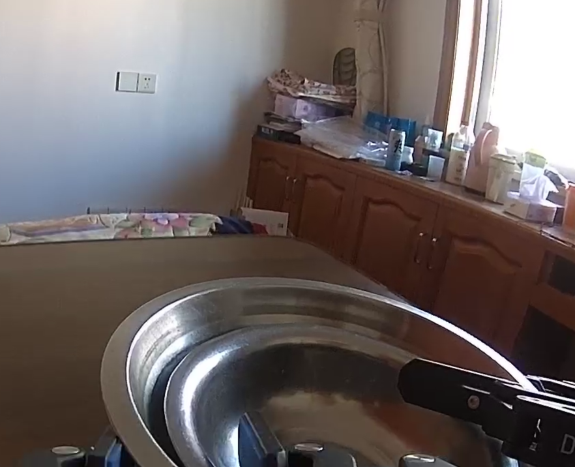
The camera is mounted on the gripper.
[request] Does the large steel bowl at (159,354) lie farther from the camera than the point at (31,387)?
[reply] No.
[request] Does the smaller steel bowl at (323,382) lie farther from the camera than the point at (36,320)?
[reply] No.
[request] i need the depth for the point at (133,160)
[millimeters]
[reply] About 2095 millimeters.
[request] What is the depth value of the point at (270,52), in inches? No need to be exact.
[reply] About 90 inches.
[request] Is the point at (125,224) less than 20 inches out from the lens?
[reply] No.
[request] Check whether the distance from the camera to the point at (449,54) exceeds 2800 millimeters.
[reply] No.
